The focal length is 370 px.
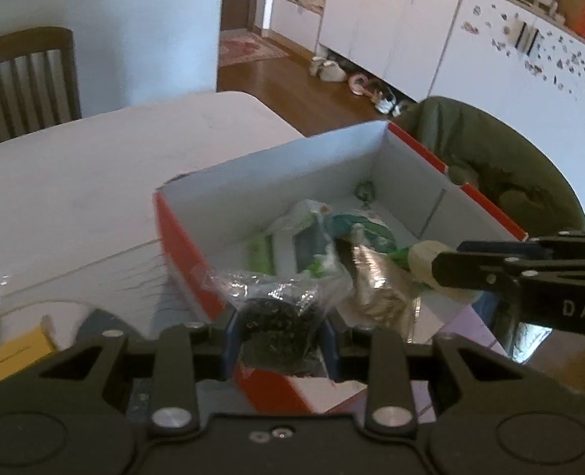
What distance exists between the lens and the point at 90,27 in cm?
80.9

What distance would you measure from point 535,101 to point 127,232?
1.566 meters

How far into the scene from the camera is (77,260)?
0.312m

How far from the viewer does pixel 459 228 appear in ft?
1.160

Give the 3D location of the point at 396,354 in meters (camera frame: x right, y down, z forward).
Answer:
(0.025, 0.029, 0.084)

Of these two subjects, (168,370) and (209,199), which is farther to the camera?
(209,199)

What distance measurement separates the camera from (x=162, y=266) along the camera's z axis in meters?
0.327

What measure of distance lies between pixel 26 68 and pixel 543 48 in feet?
5.851

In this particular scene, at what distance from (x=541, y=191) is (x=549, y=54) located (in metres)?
1.013

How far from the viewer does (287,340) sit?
0.122 m

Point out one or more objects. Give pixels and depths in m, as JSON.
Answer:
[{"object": "yellow box", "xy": [15, 355], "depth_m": 0.215}, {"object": "silver foil packet", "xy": [374, 282], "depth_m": 0.316}, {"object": "white table", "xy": [40, 192], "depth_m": 0.353}]

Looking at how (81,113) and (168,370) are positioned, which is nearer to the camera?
(168,370)

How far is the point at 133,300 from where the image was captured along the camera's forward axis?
29.9cm

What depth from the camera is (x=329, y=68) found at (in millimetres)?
2091

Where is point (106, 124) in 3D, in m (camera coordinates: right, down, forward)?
(-0.258, -0.153, 0.446)

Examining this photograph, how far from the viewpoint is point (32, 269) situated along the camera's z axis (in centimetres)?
29.3

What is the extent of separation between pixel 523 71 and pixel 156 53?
142.2cm

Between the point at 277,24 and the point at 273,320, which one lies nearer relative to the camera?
the point at 273,320
